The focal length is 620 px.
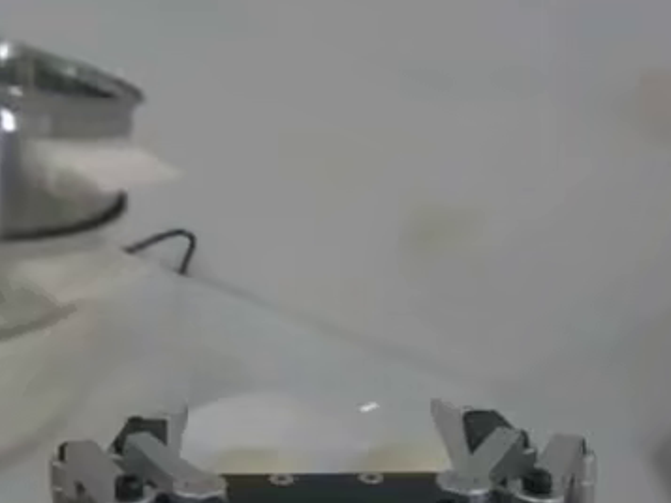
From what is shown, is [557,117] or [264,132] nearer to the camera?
[557,117]

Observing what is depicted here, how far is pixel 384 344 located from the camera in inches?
25.83

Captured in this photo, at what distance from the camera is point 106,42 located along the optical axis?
2.267 feet

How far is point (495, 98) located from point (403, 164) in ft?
0.339

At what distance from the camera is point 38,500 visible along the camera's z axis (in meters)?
0.312

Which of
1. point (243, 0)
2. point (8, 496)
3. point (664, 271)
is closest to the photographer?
point (8, 496)

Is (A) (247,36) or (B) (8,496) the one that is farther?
(A) (247,36)

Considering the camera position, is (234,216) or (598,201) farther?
(234,216)

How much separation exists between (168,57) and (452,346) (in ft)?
1.425

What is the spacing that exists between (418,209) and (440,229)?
3.0 cm

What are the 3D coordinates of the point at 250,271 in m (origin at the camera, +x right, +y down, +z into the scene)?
(-0.095, 0.022, 0.679)

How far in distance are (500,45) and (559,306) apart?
0.819ft

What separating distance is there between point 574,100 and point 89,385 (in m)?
0.476

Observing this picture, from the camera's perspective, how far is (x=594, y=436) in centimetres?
61.5

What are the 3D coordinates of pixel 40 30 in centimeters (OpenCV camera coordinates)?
(-34.8, -26.0, 70.9)

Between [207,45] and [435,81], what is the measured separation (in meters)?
0.245

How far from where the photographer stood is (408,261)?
63.7cm

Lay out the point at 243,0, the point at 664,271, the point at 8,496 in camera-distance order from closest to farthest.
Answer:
the point at 8,496 < the point at 664,271 < the point at 243,0

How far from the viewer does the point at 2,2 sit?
28.15 inches

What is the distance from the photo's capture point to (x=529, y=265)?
23.96 inches

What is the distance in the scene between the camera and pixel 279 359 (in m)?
0.584

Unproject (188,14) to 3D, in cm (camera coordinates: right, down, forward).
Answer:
(-15.9, -25.5, 66.2)

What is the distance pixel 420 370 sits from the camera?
0.651 meters
